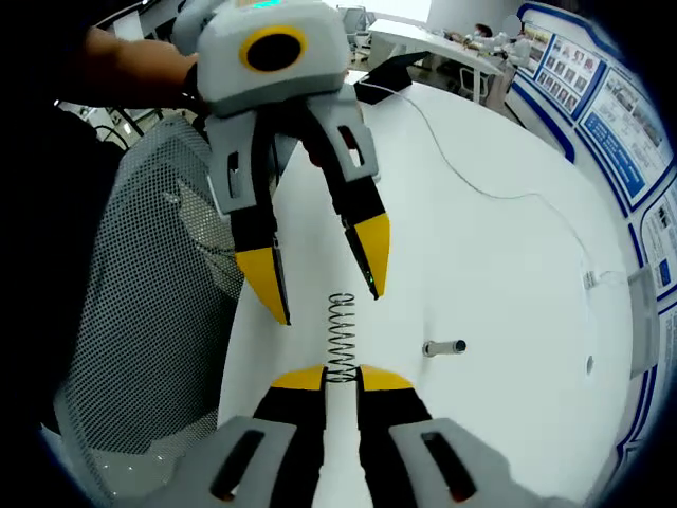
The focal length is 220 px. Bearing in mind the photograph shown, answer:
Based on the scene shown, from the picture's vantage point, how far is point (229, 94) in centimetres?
7.5

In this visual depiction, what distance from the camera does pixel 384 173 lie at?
0.28 m

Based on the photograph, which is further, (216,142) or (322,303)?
(322,303)

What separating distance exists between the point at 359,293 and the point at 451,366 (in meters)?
0.13

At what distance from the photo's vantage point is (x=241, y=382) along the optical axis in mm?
177

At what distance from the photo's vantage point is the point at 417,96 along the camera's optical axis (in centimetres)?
40.6

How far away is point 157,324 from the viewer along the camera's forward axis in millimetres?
148

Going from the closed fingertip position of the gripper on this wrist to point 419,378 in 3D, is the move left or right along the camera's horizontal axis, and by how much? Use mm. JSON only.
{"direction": "right", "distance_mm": 71}

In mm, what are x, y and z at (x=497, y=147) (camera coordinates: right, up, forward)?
(339, 246, 353)

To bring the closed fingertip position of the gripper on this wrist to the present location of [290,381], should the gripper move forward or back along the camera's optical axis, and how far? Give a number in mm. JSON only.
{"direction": "back", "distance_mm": 43}

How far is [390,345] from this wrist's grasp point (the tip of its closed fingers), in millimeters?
88

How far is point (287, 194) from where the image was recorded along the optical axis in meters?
0.26

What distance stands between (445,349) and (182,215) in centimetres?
27.1

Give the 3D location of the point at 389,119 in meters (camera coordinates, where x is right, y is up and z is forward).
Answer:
(0.087, 0.262, 0.347)

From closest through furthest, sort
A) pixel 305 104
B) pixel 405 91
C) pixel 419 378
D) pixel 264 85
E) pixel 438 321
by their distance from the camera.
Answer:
pixel 264 85
pixel 305 104
pixel 419 378
pixel 438 321
pixel 405 91

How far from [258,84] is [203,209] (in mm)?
162

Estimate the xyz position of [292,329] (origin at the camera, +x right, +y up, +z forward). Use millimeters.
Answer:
(-48, -66, 202)

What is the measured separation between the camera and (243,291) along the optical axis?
0.21 meters

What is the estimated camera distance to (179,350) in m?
0.17

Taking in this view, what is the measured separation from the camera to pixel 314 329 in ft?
0.67

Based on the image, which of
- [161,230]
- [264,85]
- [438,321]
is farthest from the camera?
[438,321]

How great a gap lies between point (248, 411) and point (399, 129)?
0.45 m

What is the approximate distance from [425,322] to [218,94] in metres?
0.25

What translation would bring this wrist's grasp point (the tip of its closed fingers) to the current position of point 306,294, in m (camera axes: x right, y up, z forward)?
(-0.040, 0.028, 0.090)

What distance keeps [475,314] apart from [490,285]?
0.152 feet

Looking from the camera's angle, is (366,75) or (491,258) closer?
(491,258)

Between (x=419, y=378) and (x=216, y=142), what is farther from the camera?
(x=419, y=378)
